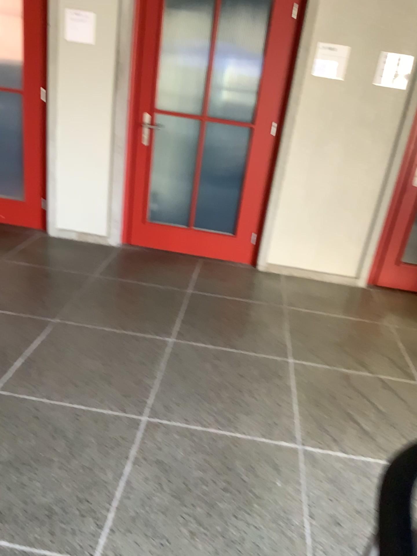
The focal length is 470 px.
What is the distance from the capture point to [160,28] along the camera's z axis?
386cm

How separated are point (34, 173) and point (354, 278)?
2.75 m

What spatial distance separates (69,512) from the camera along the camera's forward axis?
5.22 feet

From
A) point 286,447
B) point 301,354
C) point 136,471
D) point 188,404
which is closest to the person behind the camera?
point 136,471

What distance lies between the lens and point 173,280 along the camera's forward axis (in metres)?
3.45

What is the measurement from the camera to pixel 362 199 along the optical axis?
3.57 m

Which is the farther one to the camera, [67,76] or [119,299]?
[67,76]

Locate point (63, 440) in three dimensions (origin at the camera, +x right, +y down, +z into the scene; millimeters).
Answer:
(-590, 663, 1879)

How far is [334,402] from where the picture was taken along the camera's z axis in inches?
93.0

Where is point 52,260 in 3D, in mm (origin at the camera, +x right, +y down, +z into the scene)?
(-1177, -118, 3490)

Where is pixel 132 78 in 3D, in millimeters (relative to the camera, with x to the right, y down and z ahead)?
(-566, -1458, 3430)

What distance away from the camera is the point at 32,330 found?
2.59m

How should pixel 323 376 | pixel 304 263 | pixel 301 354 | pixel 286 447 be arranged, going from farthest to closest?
pixel 304 263 > pixel 301 354 > pixel 323 376 > pixel 286 447

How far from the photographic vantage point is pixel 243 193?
3689mm

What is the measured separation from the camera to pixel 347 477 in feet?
6.25

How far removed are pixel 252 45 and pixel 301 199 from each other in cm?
116

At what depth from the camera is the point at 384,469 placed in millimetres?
1958

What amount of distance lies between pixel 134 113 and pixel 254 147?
0.94 meters

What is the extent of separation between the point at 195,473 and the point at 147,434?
0.91 feet

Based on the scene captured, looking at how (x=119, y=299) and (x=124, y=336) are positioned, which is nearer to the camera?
(x=124, y=336)

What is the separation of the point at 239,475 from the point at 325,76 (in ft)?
8.88

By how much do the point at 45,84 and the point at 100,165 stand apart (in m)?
0.70

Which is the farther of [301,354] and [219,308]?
[219,308]
